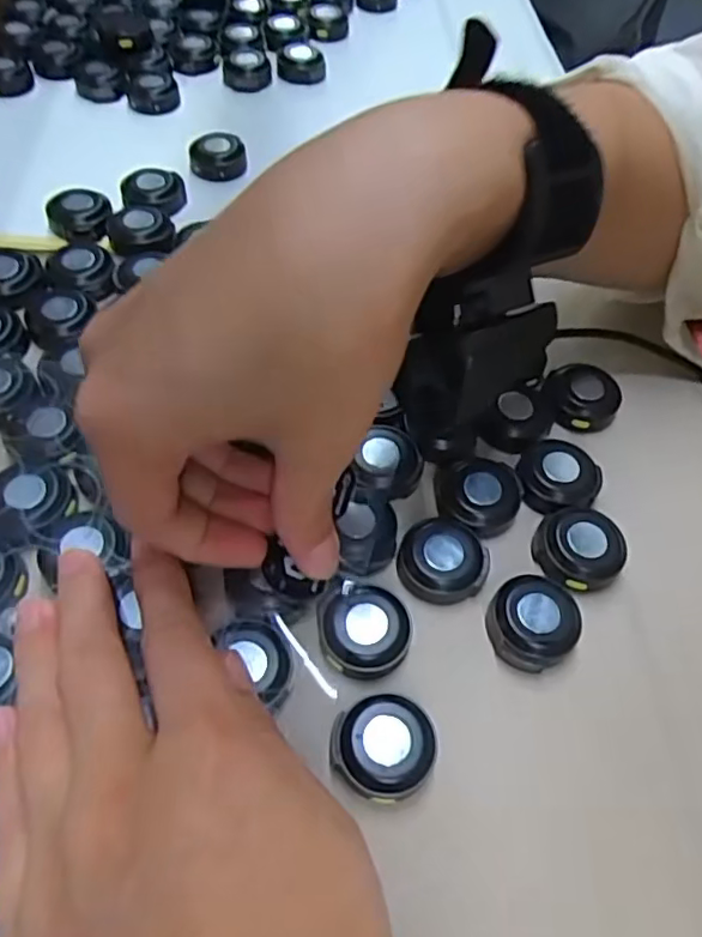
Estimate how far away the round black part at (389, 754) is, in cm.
20.3
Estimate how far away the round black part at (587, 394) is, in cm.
27.9
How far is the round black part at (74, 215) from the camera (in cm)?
32.4
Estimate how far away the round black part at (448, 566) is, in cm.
23.6
